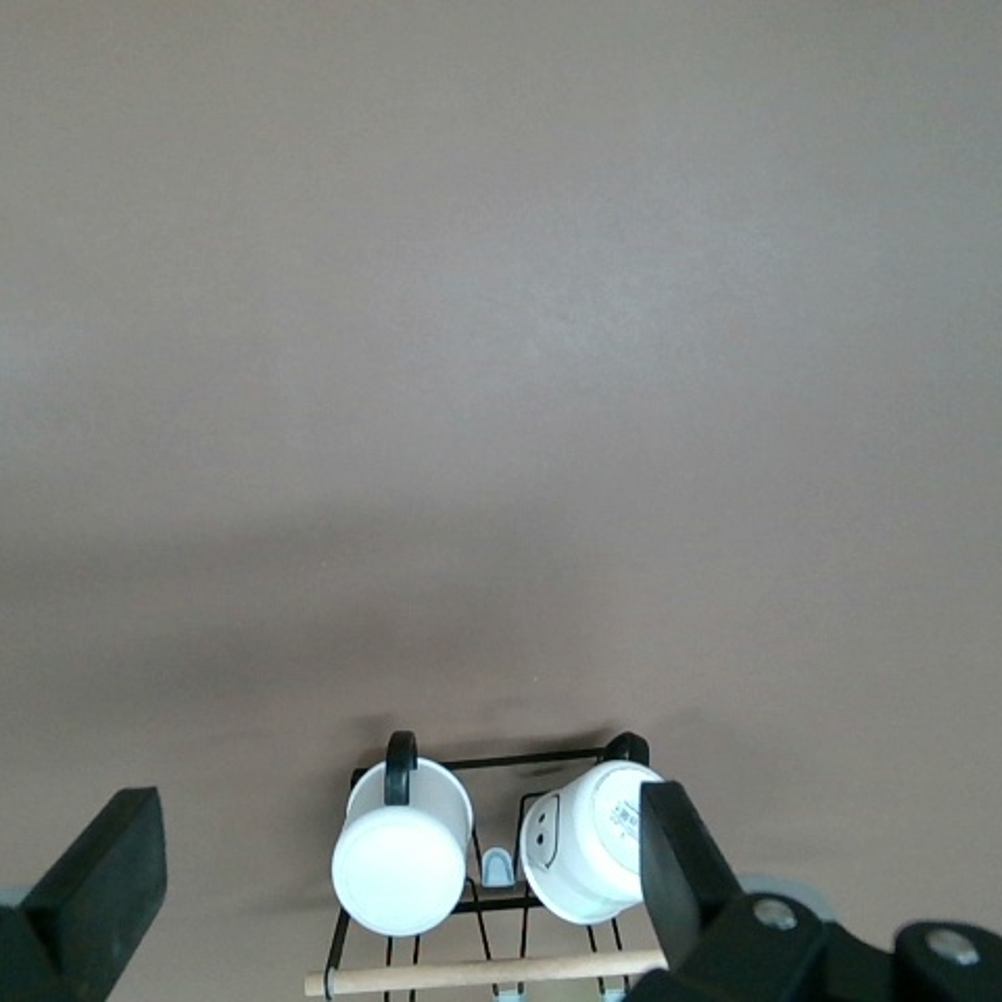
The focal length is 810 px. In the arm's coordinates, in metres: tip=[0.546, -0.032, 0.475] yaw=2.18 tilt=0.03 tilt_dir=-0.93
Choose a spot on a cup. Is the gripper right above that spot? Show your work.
Cup: at (397, 865)
Where the gripper would land: (457, 509)
Gap right in the picture ≈ -0.038 m
Gap up in the picture ≈ -0.217 m
Picture right, in the arm's axes = (cos(yaw), sin(yaw)) = (cos(2.18), sin(2.18)) = (-0.572, 0.820)
Picture up, in the arm's axes = (-sin(yaw), cos(yaw)) = (-0.820, -0.572)
Move = gap right × picture right + gap up × picture up = -0.038 × (-0.572, 0.820) + (-0.217) × (-0.820, -0.572) = (0.200, 0.093) m
Goal = tip + move = (0.546, -0.032) + (0.200, 0.093) = (0.746, 0.061) m
Length of the move = √(0.200² + 0.093²) = 0.221 m
Lined up (within 0.02 m)? 0.221 ≥ 0.02, so no
